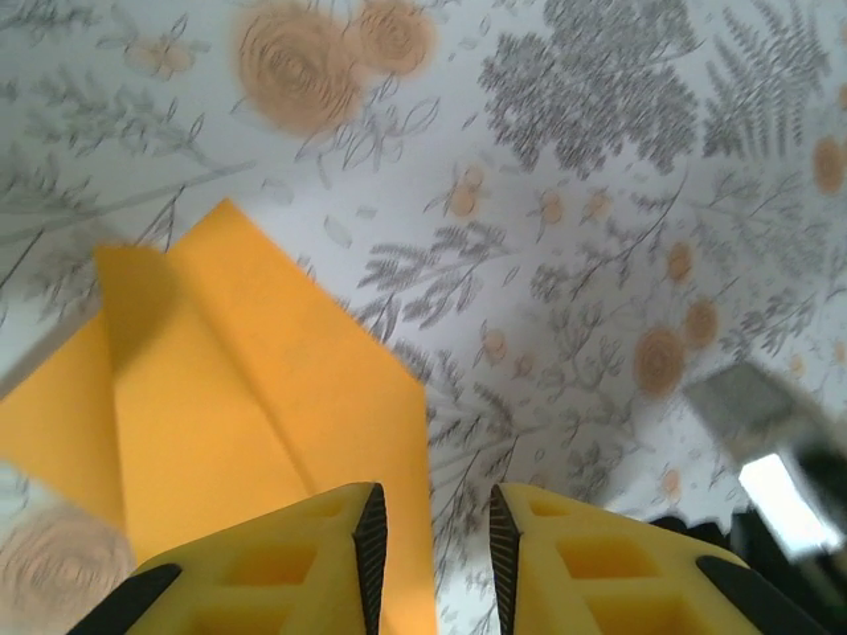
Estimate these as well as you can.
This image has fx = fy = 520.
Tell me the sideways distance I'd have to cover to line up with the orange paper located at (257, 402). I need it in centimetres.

Left by 6cm.

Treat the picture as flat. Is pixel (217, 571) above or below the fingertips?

Below.

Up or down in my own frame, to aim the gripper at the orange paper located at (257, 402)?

Down.

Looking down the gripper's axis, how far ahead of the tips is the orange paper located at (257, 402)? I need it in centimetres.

7cm.

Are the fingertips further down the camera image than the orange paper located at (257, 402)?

Yes.

